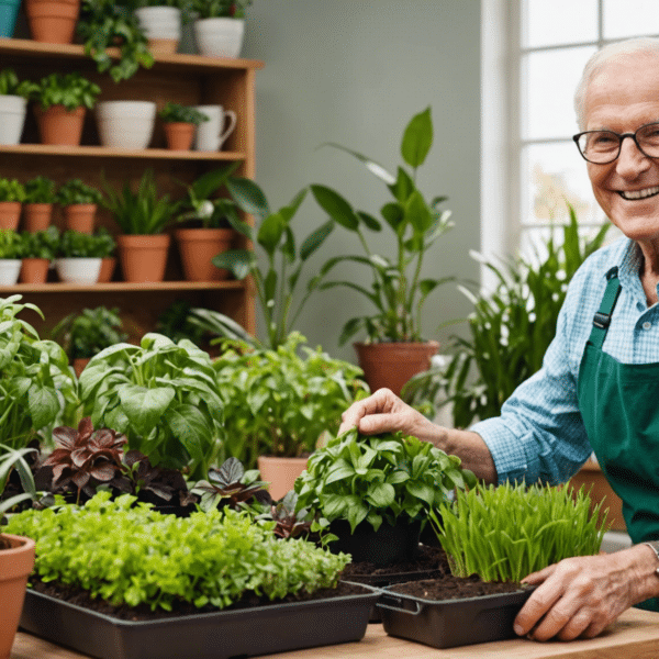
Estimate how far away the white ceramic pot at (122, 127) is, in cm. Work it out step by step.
Endpoints: (96, 115), (155, 115)
Real span ≈ 25.9 cm
Span in pixels = 155 − 96 = 59 px
Focal length ≈ 1050 px
Distance = focal length × real span ÷ span in pixels = 1050 × 25.9 ÷ 59 = 460.9 cm
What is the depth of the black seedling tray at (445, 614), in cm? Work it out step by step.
Endpoints: (376, 604), (524, 603)
Real span ≈ 17.9 cm
Span in pixels = √((524 − 376)² + (604 − 603)²) = 148 px
Distance = focal length × real span ÷ span in pixels = 1050 × 17.9 ÷ 148 = 127.0 cm
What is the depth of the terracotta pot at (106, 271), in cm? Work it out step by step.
Endpoints: (110, 256), (104, 283)
Real span ≈ 11.6 cm
Span in pixels = √((110 − 104)² + (283 − 256)²) = 28 px
Distance = focal length × real span ÷ span in pixels = 1050 × 11.6 ÷ 28 = 435.0 cm
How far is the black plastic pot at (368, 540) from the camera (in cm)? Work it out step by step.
Endpoints: (329, 544), (418, 541)
Real span ≈ 12.4 cm
Span in pixels = √((418 − 329)² + (544 − 541)²) = 89 px
Distance = focal length × real span ÷ span in pixels = 1050 × 12.4 ÷ 89 = 146.3 cm
